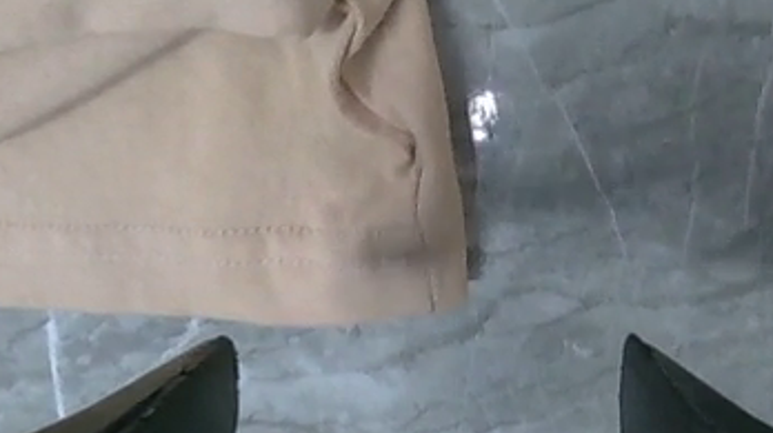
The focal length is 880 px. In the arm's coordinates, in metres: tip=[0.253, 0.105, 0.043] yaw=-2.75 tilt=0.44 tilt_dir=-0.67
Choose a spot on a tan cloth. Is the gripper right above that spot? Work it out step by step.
Tan cloth: at (78, 34)
Where the gripper would land: (462, 281)
Error right in the picture: about -0.068 m
Error up in the picture: about 0.048 m
Picture right, in the arm's axes = (cos(yaw), sin(yaw)) = (cos(-2.75), sin(-2.75)) = (-0.924, -0.382)
Picture up, in the arm's axes = (-sin(yaw), cos(yaw)) = (0.382, -0.924)
Move = error right * picture right + error up * picture up = -0.068 * (-0.924, -0.382) + 0.048 * (0.382, -0.924) = (0.081, -0.018) m
Target = tip + move = (0.253, 0.105) + (0.081, -0.018) = (0.334, 0.087) m
Distance to move = sqrt(0.081^2 + (-0.018)^2) = 0.083 m
Lined up (within 0.02 m)? 0.083 >= 0.02, so no
